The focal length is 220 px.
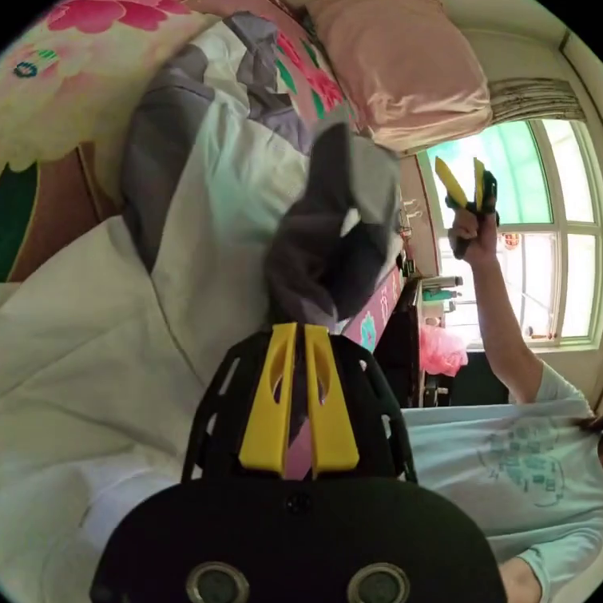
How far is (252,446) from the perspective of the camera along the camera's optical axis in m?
0.060

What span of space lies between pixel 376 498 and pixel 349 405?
0.036 metres

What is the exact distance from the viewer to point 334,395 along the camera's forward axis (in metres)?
0.078

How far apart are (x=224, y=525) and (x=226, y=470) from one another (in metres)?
0.019

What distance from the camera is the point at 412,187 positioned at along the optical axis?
1371mm

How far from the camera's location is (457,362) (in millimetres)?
1145

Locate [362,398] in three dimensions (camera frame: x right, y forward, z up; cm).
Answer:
(2.3, 7.6, -3.6)

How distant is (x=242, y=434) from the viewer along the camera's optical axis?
6.4 cm

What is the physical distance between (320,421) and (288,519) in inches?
1.39

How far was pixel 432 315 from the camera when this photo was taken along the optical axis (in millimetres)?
1410

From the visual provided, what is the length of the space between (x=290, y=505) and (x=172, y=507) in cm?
3.1

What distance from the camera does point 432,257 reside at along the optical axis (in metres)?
1.472

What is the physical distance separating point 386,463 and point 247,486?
0.137 feet

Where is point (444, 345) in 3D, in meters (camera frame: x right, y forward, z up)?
(0.866, 1.179, -0.243)

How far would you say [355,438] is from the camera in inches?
2.46

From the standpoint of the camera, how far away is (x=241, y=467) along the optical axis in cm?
5.5

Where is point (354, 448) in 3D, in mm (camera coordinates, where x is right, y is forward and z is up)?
(17, 59, -45)
